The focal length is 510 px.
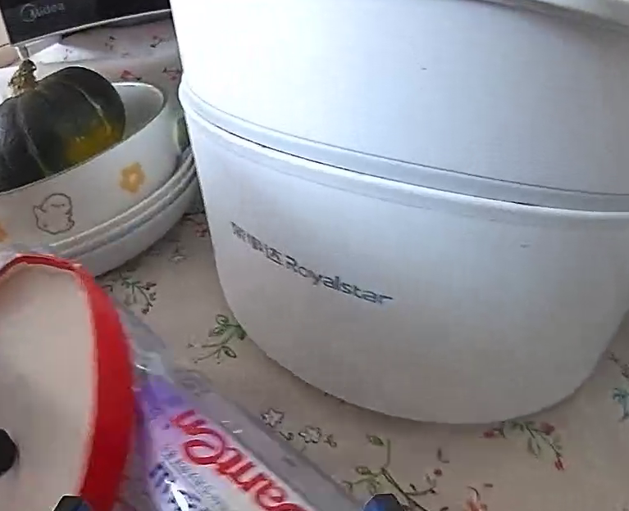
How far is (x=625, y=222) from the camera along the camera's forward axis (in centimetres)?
13.2

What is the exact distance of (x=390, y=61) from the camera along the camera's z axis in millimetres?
111

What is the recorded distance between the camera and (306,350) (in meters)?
0.194

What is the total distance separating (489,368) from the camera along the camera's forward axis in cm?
16.9

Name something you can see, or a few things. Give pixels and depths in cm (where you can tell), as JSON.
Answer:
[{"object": "white electric pot", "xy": [432, 176], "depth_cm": 12.6}, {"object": "dark green squash", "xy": [47, 127], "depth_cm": 24.2}, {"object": "clear plastic bottle", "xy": [235, 495]}]

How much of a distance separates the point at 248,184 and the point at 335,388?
0.088 m

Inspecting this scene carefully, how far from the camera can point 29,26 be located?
0.331 m

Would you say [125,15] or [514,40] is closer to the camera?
[514,40]

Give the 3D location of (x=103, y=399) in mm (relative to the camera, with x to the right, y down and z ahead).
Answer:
(-63, 42, 138)

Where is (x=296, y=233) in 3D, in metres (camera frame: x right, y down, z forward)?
(-0.006, -0.007, 0.159)

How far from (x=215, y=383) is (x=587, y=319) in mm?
159

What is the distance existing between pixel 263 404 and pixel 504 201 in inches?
5.34

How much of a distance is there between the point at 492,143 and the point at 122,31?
37.4cm

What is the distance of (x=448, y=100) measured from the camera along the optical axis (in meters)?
0.112

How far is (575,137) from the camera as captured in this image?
0.112 meters

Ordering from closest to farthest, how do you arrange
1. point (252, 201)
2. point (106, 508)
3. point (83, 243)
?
point (106, 508) < point (252, 201) < point (83, 243)

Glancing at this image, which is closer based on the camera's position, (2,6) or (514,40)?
(514,40)

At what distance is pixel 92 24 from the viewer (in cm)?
33.9
